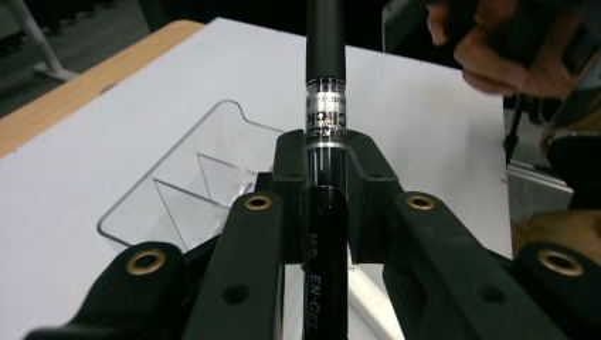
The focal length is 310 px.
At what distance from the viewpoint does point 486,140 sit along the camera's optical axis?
0.37 metres

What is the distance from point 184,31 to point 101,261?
0.47 meters

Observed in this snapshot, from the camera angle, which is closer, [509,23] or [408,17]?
[408,17]

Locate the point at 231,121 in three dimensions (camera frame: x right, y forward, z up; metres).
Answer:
(-0.055, 0.246, 0.040)

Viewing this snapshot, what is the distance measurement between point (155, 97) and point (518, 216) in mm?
1186

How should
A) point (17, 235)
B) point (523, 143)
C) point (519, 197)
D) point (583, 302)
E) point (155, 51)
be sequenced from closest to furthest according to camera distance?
1. point (583, 302)
2. point (17, 235)
3. point (155, 51)
4. point (519, 197)
5. point (523, 143)

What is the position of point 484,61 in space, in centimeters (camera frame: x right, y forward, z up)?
(13.5, 22.5, 8.0)

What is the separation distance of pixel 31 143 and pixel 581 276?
1.498 ft

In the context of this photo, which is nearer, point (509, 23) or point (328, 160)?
point (328, 160)

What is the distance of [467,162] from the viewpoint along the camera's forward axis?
342 millimetres

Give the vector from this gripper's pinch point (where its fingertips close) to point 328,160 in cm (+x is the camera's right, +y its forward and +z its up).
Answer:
(-0.2, -2.8, 0.5)

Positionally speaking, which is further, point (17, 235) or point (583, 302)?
point (17, 235)

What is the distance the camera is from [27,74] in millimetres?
1619

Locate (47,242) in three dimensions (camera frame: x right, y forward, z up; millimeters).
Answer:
(-218, 263, -62)

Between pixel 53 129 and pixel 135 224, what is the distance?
0.27 meters

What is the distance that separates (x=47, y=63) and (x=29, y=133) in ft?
5.08

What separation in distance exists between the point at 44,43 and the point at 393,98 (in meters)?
1.80

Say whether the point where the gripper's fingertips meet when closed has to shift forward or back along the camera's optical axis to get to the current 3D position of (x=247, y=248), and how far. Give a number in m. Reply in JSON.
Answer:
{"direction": "back", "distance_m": 0.053}

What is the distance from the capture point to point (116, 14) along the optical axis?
218.6 centimetres

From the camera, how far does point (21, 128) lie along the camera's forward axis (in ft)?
1.27

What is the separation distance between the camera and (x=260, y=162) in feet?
0.88

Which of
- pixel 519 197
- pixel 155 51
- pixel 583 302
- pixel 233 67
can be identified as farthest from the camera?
pixel 519 197

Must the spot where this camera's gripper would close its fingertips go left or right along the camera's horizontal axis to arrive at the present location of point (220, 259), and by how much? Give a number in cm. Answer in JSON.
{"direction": "left", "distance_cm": 2.4}

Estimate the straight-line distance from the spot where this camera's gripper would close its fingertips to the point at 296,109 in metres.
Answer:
0.30

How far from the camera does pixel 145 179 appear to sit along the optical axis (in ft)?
0.60

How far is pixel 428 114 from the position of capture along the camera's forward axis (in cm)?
39.8

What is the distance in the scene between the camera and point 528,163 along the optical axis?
4.020 feet
